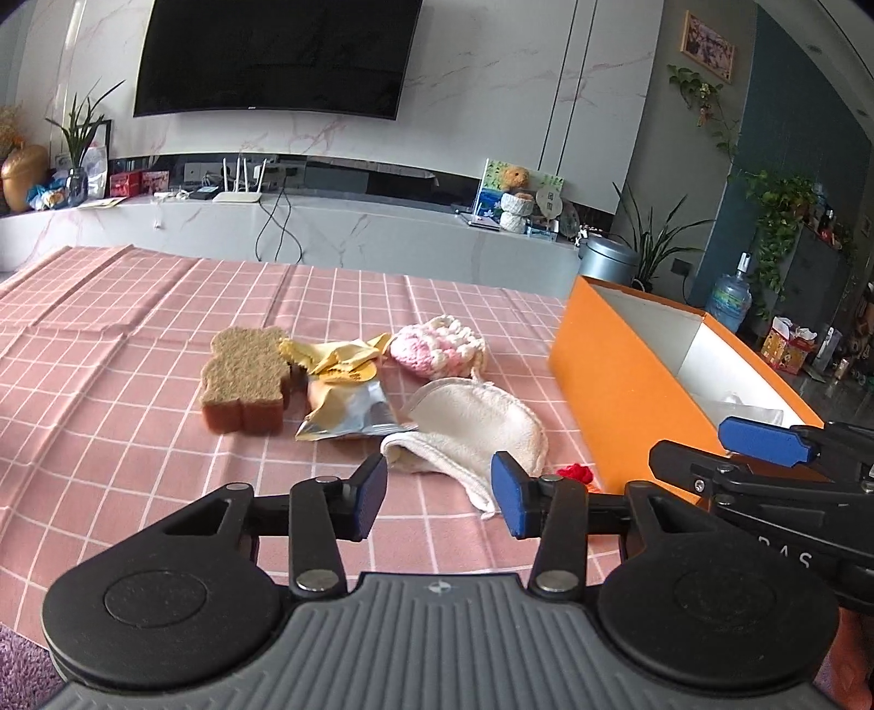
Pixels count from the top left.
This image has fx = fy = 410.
Determine the physical width of the pink-and-cream knitted toy at (438, 348).
About 9.7 cm
What's the depth to the pink checked cloth at (107, 447)?
About 23.4 cm
Which has the lower depth value, the dark television at (301, 55) or the pink-and-cream knitted toy at (438, 348)?
The pink-and-cream knitted toy
